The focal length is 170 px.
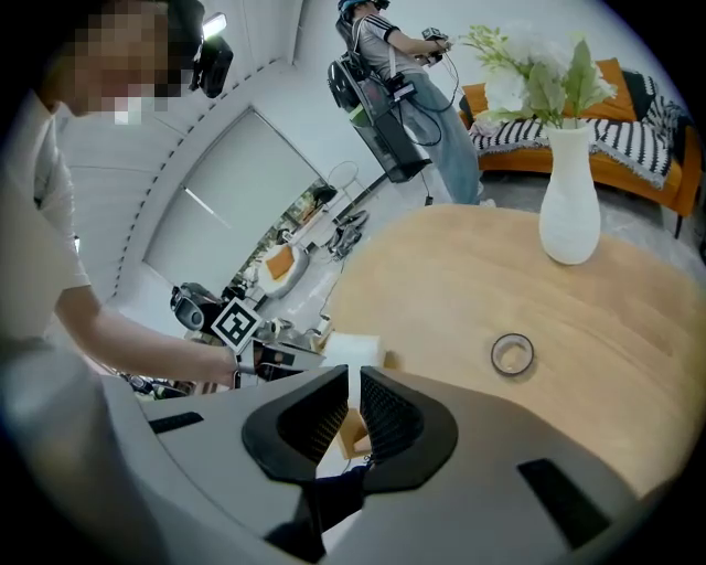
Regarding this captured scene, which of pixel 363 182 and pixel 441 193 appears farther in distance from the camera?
pixel 363 182

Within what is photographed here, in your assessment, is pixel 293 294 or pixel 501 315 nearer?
pixel 501 315

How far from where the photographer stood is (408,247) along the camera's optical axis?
448 mm

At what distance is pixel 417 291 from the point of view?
34.2 centimetres

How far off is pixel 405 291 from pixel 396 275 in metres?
0.065

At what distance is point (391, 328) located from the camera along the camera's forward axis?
13.14 inches

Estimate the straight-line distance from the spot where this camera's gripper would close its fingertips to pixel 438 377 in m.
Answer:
0.195

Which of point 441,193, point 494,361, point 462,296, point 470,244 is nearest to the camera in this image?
point 494,361

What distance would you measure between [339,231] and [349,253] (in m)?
0.455

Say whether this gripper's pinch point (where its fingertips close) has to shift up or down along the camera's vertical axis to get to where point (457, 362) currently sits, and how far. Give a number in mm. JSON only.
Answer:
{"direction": "down", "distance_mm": 61}

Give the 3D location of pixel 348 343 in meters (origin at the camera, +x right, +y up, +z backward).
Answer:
(-0.010, -0.101, -0.281)

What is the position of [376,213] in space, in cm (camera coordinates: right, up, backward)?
(28.3, 90.3, -197.0)

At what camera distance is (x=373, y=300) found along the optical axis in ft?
1.368

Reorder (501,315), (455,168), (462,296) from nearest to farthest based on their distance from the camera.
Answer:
(501,315) < (462,296) < (455,168)

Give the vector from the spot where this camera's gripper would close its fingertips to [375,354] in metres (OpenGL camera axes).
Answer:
(0.041, -0.057, -0.146)

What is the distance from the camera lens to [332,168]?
241.5 cm

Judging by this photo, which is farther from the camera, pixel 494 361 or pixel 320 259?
pixel 320 259

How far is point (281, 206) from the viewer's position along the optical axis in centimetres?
259.6

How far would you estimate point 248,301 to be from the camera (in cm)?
286.7

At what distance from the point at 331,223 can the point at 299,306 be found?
1.321 metres

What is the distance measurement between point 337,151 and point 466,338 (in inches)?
122.94

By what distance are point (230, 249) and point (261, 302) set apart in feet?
3.783

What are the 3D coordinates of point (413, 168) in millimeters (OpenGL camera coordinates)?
(822, 1636, -1965)

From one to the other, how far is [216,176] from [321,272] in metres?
2.492

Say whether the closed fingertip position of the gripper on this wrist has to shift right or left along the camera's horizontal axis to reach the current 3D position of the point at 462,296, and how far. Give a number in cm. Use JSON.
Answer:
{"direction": "right", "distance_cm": 20.1}

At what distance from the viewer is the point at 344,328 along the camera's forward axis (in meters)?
0.425

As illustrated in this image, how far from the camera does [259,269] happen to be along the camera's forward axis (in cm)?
257.8
